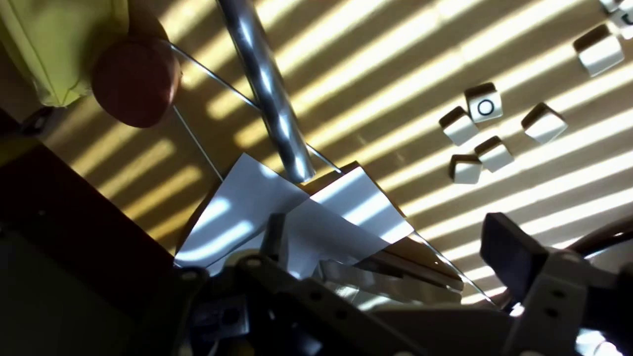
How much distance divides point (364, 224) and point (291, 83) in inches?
5.28

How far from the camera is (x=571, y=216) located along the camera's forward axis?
282mm

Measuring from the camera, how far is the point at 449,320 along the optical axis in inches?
3.60

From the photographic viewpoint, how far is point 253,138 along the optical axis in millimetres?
289

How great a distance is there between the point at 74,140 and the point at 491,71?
0.339 metres

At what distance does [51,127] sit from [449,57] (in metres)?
0.310

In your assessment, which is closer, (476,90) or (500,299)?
(476,90)

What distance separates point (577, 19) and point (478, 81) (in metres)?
0.060

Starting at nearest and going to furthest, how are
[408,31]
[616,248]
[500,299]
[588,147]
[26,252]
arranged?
1. [408,31]
2. [588,147]
3. [616,248]
4. [500,299]
5. [26,252]

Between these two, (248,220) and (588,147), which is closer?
(588,147)

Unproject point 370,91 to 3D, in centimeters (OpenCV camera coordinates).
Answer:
(3.6, -6.2, 25.3)

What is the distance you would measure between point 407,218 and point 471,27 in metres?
0.155

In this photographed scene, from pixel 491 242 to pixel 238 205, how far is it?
0.230 metres

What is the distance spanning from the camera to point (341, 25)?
232 millimetres

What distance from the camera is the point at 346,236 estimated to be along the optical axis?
12.77 inches

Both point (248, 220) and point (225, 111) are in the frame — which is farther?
point (248, 220)

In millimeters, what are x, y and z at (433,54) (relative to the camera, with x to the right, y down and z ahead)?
(73, -81, 233)

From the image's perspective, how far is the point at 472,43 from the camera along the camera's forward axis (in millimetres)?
226

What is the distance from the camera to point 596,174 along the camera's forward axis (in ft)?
0.854

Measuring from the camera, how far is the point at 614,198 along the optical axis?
0.879 feet

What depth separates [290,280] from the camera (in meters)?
0.103

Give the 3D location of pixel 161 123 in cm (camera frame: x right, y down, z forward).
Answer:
(-12.8, -4.7, 29.5)

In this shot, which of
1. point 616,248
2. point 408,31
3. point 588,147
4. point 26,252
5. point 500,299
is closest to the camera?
point 408,31
